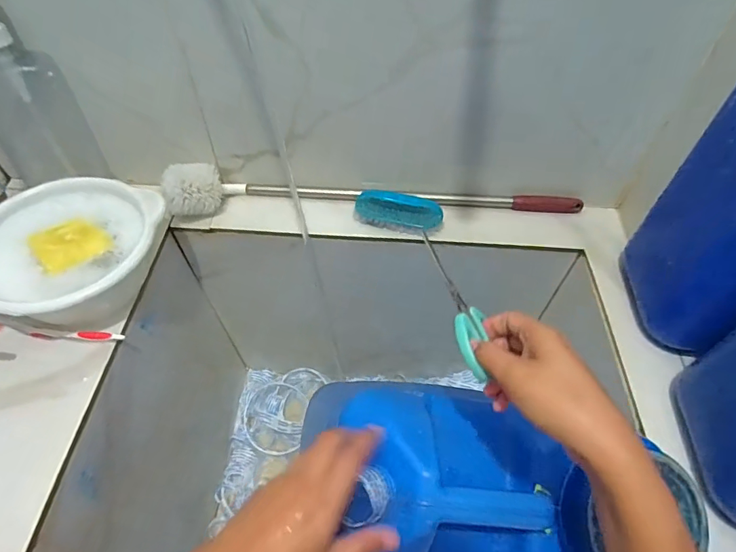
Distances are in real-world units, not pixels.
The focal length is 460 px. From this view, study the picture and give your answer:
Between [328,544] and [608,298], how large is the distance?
46.7 centimetres

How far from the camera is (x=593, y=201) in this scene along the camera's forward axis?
27.03 inches

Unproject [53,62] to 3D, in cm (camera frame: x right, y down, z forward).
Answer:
(-38.6, -26.3, 57.0)

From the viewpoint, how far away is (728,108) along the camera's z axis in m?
0.43

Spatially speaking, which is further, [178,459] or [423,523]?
[178,459]

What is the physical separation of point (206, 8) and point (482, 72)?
0.32 m

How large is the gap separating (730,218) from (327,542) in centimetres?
44.3

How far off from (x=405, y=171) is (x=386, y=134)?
6.3 centimetres

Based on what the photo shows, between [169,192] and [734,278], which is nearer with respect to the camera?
[734,278]

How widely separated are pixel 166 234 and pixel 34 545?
38.7 centimetres

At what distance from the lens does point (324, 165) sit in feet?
2.18

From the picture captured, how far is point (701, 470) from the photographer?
44.5cm

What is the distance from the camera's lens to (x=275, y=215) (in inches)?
27.48

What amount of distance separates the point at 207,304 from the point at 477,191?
465 mm

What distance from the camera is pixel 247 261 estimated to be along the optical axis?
0.72 metres

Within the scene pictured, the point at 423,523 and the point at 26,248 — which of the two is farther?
the point at 26,248

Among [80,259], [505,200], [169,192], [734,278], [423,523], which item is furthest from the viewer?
[505,200]

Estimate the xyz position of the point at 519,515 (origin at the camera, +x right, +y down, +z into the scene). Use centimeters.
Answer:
(12.5, 19.8, 38.3)

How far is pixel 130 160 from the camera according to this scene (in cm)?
69.8

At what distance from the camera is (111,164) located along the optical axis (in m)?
0.68

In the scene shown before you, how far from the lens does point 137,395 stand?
579 millimetres

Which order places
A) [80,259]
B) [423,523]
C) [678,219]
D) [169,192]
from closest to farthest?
1. [423,523]
2. [678,219]
3. [80,259]
4. [169,192]

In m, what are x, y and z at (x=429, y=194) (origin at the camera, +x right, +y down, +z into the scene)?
(0.091, -0.121, 0.681)
